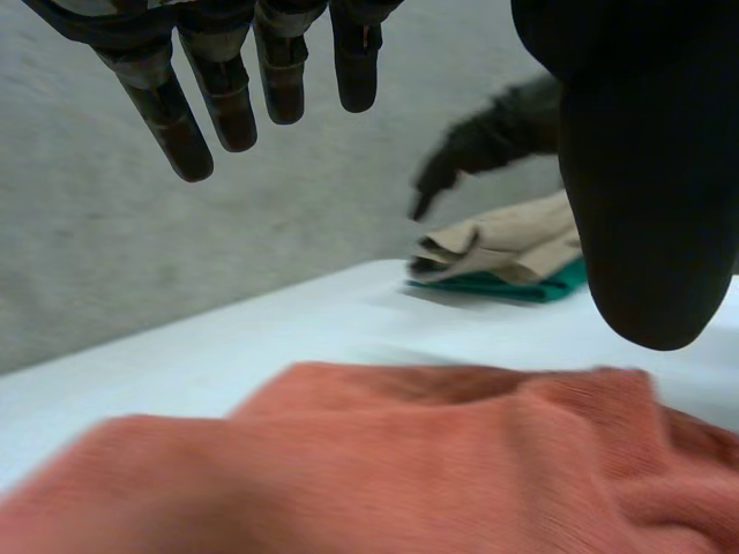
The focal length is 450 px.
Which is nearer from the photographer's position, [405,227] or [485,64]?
[405,227]

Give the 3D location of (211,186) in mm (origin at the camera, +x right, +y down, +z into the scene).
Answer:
(-242, -145, 691)

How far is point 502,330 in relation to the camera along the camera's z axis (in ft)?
1.50

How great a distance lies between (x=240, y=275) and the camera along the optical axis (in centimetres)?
73.8

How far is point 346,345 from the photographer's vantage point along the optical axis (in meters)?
0.47

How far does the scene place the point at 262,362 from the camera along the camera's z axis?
1.487 ft

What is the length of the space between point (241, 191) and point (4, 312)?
13.82 inches

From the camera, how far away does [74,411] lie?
39.8cm

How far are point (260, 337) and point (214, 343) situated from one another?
57mm

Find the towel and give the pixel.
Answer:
[380, 461]

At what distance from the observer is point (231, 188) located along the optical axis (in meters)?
0.71

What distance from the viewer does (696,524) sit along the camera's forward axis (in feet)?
0.60

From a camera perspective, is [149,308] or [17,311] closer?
[17,311]

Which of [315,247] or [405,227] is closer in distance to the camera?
[315,247]

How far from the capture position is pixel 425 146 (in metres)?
1.05

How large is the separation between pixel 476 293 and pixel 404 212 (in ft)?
1.49

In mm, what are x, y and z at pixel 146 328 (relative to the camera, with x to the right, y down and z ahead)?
(-317, 67, 638)

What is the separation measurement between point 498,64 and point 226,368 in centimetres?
115.3
